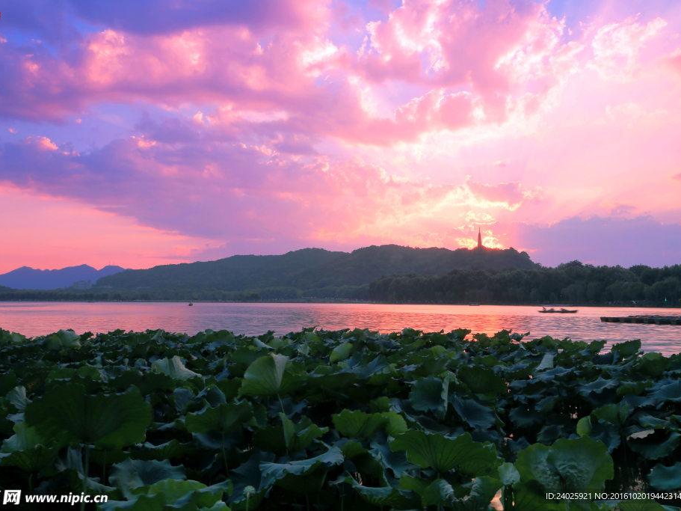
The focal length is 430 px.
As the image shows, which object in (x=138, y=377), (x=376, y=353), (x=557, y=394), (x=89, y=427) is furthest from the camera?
(x=376, y=353)

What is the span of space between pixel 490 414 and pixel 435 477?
53.7 inches

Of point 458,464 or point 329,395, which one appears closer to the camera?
point 458,464

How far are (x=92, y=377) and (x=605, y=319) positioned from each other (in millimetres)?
54229

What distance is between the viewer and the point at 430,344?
7.73m

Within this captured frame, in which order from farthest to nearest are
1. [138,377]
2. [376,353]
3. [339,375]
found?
[376,353] > [339,375] > [138,377]

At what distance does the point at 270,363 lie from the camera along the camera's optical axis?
2821mm

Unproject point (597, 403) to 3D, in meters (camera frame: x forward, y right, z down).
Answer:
(4.13, 2.45, 1.42)

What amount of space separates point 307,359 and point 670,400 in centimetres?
372

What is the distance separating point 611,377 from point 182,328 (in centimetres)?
3065

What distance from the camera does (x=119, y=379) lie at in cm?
269

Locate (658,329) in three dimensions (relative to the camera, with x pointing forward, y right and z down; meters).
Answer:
(34.76, 25.43, 5.97)

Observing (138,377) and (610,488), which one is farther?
(610,488)

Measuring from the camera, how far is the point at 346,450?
7.58 feet

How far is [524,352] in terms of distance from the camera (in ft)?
22.6

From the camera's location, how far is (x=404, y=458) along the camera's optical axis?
2519mm

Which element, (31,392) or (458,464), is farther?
(31,392)

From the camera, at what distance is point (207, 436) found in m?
2.58

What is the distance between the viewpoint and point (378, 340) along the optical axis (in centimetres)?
820

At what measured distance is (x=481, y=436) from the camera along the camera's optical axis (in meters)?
3.26

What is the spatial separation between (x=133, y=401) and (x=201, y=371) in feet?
10.4

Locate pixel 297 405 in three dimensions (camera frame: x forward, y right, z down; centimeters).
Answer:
(320, -32, 113)

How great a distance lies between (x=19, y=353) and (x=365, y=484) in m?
6.42
